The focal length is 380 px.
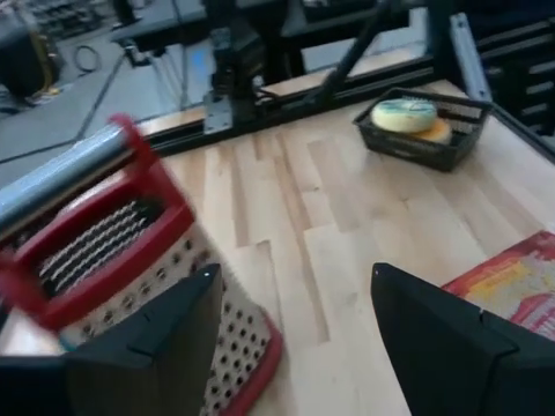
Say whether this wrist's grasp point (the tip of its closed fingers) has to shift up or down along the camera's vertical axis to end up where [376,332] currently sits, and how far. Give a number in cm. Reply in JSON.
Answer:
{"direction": "down", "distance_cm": 9.7}

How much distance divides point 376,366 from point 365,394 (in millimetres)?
26

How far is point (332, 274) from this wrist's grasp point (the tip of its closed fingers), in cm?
31.5

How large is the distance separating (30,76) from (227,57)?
423.4 centimetres

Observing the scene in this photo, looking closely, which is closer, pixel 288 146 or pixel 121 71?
pixel 288 146

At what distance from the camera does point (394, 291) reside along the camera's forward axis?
91 mm

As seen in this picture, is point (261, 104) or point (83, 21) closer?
point (261, 104)

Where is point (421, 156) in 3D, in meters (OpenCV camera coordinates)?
(0.190, -0.068, 0.502)

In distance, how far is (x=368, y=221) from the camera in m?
0.462

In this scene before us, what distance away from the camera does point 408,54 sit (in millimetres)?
765

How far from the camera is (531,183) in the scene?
45.1cm

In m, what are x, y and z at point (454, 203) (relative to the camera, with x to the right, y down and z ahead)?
(0.211, -0.005, 0.452)

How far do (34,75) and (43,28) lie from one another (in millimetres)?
1083

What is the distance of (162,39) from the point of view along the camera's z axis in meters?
0.937

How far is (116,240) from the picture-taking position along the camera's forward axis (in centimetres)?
24.9

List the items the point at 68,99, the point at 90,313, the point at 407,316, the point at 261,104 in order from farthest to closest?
the point at 68,99, the point at 261,104, the point at 90,313, the point at 407,316

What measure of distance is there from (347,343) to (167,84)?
3.146ft

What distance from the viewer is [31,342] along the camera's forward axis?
43.7 centimetres

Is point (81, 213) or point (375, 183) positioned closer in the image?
point (81, 213)

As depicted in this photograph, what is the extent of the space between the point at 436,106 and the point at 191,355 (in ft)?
1.847

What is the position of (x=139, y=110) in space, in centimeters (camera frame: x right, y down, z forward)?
(-115.9, -81.9, 310.1)

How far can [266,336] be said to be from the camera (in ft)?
1.094

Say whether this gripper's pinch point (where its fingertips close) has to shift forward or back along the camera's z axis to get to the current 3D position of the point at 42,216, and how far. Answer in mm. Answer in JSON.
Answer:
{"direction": "forward", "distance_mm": 87}

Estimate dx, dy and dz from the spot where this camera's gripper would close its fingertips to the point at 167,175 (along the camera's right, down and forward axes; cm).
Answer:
(-7.3, -4.0, 11.6)

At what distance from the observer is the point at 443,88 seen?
0.650 meters

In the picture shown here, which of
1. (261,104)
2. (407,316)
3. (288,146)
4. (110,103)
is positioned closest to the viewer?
(407,316)

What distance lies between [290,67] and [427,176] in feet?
1.858
